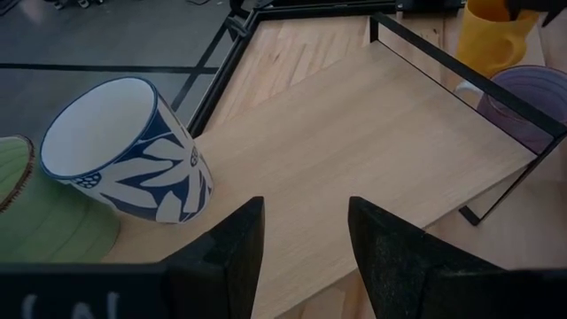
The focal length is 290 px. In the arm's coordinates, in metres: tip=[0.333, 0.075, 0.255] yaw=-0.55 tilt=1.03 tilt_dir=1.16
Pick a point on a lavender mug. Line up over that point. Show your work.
Lavender mug: at (534, 82)
Where the gripper would land: (338, 289)
Offset right in the image ~ 0.241 m
Offset up in the image ~ 0.215 m
Image right, in the arm's axes = (cos(yaw), sin(yaw)) = (cos(-0.55), sin(-0.55)) = (0.853, -0.523)
Image up, in the arm's axes = (-sin(yaw), cos(yaw)) = (0.523, 0.853)
Move = offset right * image right + offset up * image up = 0.241 * (0.853, -0.523) + 0.215 * (0.523, 0.853) = (0.318, 0.057) m
New position = tip + move = (0.333, 0.075) + (0.318, 0.057) = (0.651, 0.132) m
Length of the move = sqrt(0.318**2 + 0.057**2) = 0.323 m
Already lined up (within 0.02 m)? 0.323 >= 0.02, so no
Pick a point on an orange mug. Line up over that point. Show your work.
Orange mug: at (491, 48)
Where the gripper would land: (338, 289)
Offset right in the image ~ 0.243 m
Offset up in the image ~ 0.317 m
Image right, in the arm's axes = (cos(yaw), sin(yaw)) = (cos(-0.55), sin(-0.55)) = (0.853, -0.523)
Image up, in the arm's axes = (-sin(yaw), cos(yaw)) = (0.523, 0.853)
Move = offset right * image right + offset up * image up = 0.243 * (0.853, -0.523) + 0.317 * (0.523, 0.853) = (0.373, 0.143) m
New position = tip + move = (0.333, 0.075) + (0.373, 0.143) = (0.706, 0.218) m
Length of the move = sqrt(0.373**2 + 0.143**2) = 0.399 m
Already lined up (within 0.02 m)? 0.399 >= 0.02, so no
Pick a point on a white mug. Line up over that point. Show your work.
White mug: at (119, 151)
Where the gripper would land: (338, 289)
Offset right in the image ~ -0.110 m
Offset up in the image ~ 0.055 m
Image right, in the arm's axes = (cos(yaw), sin(yaw)) = (cos(-0.55), sin(-0.55)) = (0.853, -0.523)
Image up, in the arm's axes = (-sin(yaw), cos(yaw)) = (0.523, 0.853)
Move = offset right * image right + offset up * image up = -0.110 * (0.853, -0.523) + 0.055 * (0.523, 0.853) = (-0.065, 0.104) m
New position = tip + move = (0.333, 0.075) + (-0.065, 0.104) = (0.268, 0.179) m
Length of the move = sqrt((-0.065)**2 + 0.104**2) = 0.123 m
Already lined up (within 0.02 m)? 0.123 >= 0.02, so no
